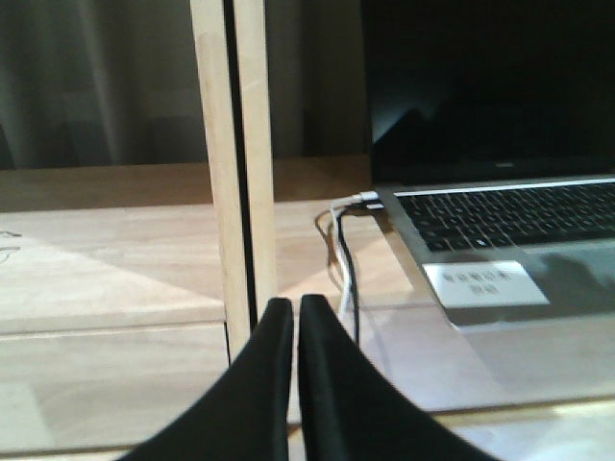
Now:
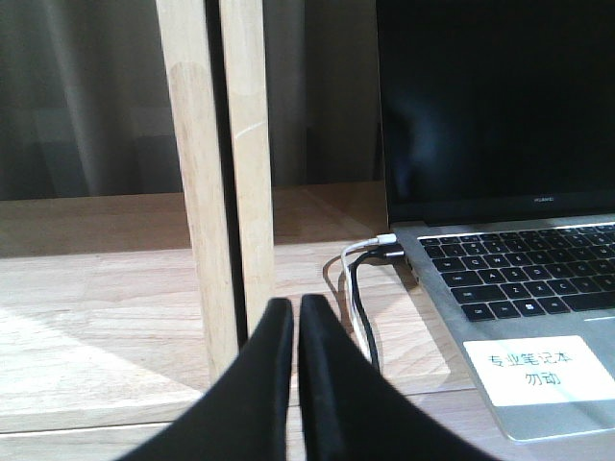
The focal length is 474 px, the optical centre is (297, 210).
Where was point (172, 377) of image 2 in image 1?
[193, 291]
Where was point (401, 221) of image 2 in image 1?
[382, 182]
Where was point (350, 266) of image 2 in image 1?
[337, 217]
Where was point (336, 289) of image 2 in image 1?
[325, 233]
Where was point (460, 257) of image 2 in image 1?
[429, 209]
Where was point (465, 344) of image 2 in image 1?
[425, 267]
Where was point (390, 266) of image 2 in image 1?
[371, 217]
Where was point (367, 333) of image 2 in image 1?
[348, 263]
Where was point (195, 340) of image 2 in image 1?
[210, 267]
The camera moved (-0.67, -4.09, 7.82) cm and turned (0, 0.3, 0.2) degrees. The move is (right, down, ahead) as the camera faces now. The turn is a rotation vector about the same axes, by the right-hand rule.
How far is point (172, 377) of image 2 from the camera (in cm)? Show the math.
Same point in image 1: (193, 291)
Lens distortion: small
Corrected for the turn = (193, 291) rotated by (0, -0.3, -0.2) degrees = (191, 291)
Disparity in y = 291 − 377 = -86 px
Pixels from centre = 291 − 210 = 81 px
Depth = (focal length × move down − pixels from centre × move ahead) / disparity = (474 × (-4.09) − 81 × 7.82) / (-86) = (-1938.66 − 633.42) / (-86) = -2572.08 / (-86) = 29.9 cm
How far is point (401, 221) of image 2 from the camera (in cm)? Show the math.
Same point in image 1: (382, 182)
Lens distortion: small
Corrected for the turn = (382, 182) rotated by (0, -0.3, -0.2) degrees = (379, 182)
Disparity in y = 182 − 221 = -39 px
Pixels from centre = 182 − 210 = -28 px
Depth = (focal length × move down − pixels from centre × move ahead) / disparity = (474 × (-4.09) − (-28) × 7.82) / (-39) = (-1938.66 − (-218.96)) / (-39) = -1719.7 / (-39) = 44.1 cm
